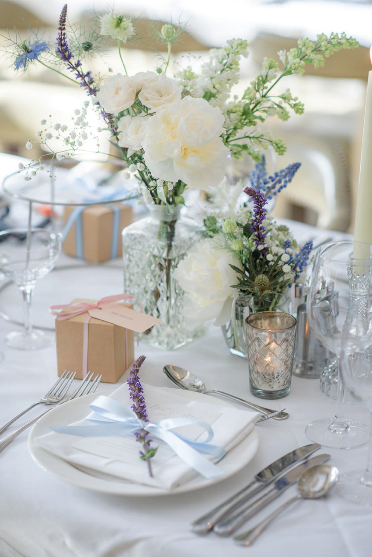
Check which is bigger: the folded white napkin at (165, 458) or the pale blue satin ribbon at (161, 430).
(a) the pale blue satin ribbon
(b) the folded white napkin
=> b
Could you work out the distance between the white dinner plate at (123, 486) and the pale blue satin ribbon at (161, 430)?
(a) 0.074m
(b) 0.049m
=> a
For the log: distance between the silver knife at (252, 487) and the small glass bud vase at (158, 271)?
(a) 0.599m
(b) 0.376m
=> b
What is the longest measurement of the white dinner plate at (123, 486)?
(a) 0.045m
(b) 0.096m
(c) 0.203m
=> c
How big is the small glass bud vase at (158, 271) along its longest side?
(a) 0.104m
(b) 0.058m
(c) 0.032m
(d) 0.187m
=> d
